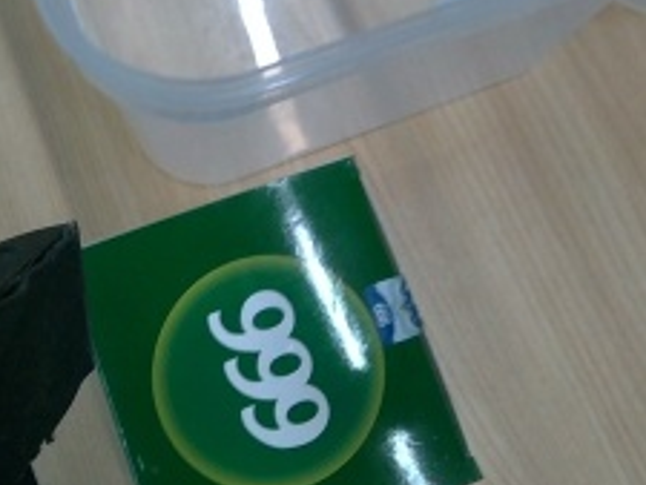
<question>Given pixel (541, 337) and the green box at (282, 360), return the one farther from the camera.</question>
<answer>pixel (541, 337)</answer>
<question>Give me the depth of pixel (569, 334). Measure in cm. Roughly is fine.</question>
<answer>about 24 cm</answer>
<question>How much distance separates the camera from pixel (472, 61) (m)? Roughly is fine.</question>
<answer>about 0.24 m</answer>
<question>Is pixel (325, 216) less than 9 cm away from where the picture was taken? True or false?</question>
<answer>false</answer>
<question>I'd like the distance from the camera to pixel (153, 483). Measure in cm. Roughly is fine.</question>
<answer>about 14 cm</answer>
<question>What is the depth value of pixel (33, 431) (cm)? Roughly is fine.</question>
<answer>about 8 cm</answer>
